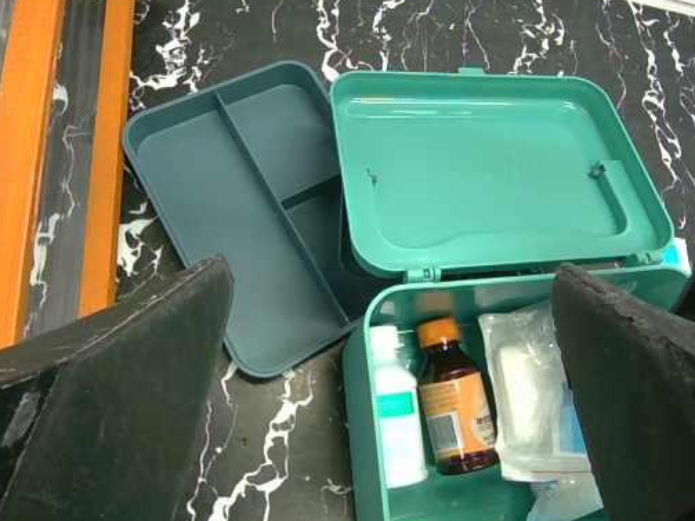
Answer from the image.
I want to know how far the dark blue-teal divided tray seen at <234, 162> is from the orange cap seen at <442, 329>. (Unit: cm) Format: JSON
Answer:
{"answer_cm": 20.3}
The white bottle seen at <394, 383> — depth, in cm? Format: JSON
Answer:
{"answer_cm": 34.8}
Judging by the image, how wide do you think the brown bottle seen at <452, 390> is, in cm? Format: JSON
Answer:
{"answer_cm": 4.1}
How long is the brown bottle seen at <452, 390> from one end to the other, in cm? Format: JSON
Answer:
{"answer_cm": 9.7}
